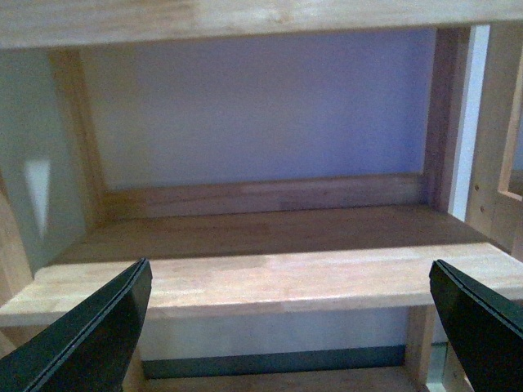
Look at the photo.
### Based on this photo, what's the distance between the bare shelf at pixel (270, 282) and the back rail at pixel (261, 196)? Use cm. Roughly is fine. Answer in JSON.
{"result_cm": 25}

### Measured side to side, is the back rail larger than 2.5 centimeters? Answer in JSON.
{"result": true}

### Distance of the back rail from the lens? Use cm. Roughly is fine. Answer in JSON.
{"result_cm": 62}

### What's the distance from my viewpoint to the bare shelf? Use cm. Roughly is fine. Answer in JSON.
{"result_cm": 39}

